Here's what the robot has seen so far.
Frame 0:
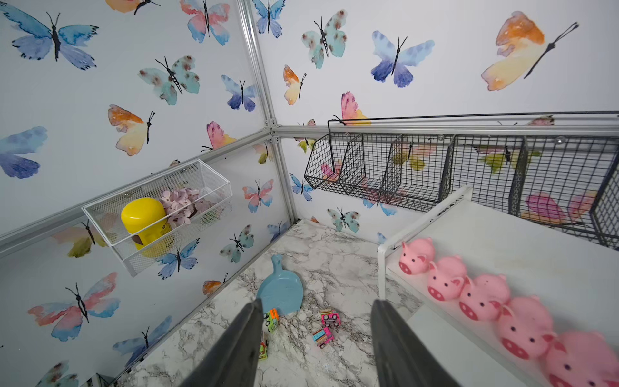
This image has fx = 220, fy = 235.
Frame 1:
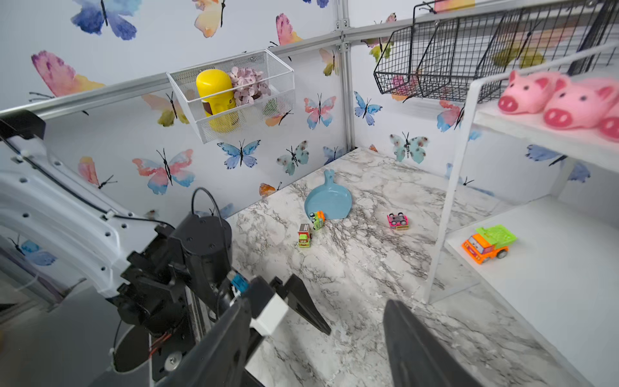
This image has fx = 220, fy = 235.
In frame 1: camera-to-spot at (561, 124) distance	157 millimeters
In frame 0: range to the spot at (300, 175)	875 millimeters
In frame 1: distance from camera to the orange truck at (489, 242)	264 millimeters
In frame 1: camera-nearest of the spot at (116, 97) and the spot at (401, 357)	The spot at (401, 357)
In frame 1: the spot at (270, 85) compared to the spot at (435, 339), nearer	The spot at (435, 339)
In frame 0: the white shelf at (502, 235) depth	283 millimeters
